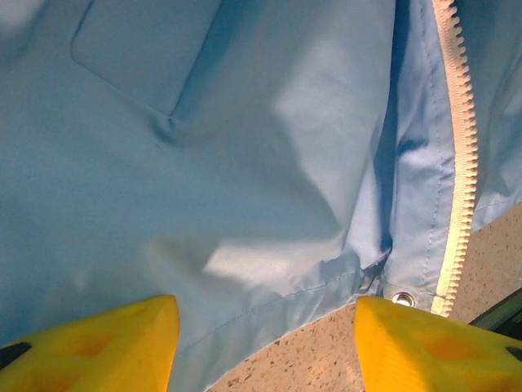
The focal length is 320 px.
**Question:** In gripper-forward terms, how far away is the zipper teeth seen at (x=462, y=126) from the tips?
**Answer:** 0.056 meters

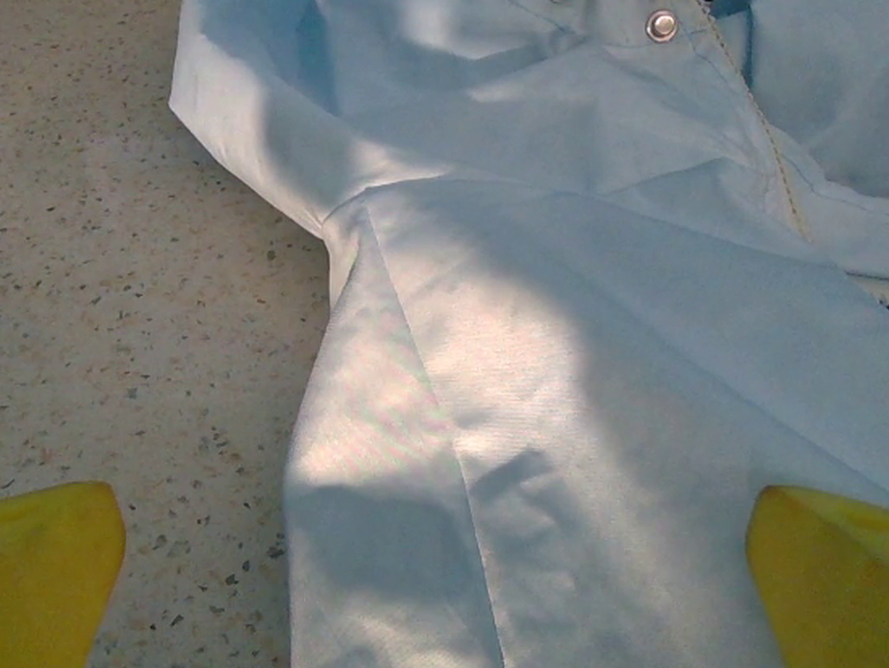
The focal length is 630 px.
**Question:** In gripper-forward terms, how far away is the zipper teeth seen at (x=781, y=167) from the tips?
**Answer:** 0.125 meters

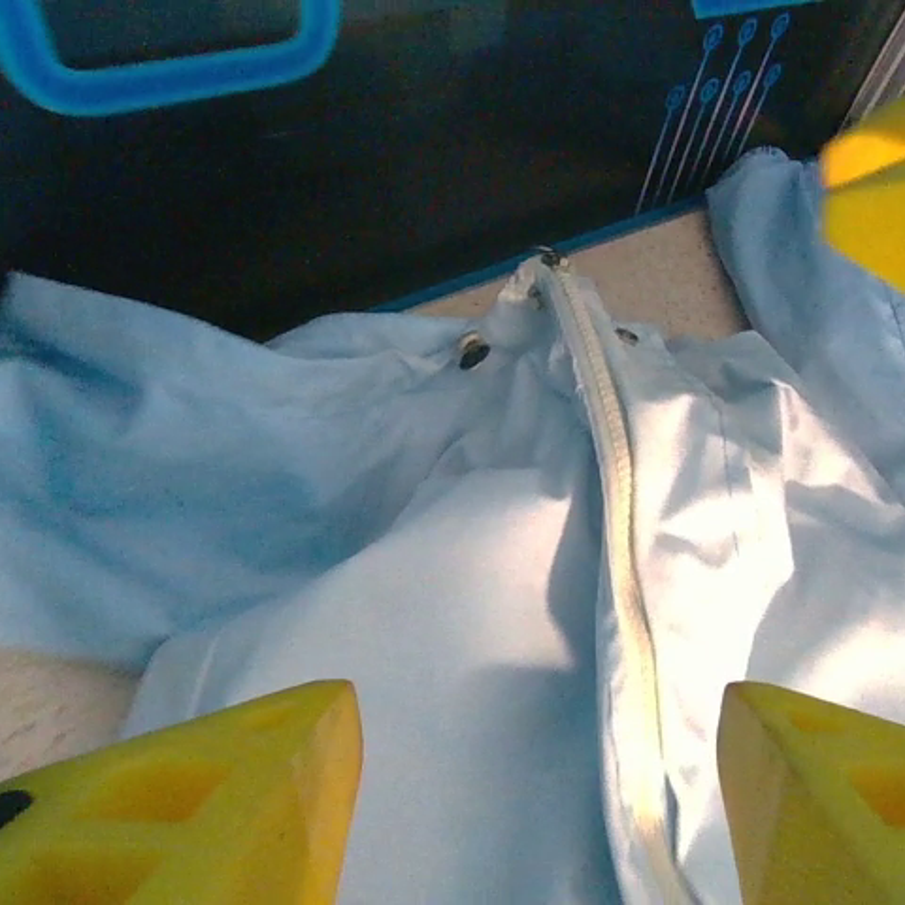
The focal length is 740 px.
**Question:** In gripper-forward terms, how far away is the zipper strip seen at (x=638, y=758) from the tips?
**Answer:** 0.092 meters

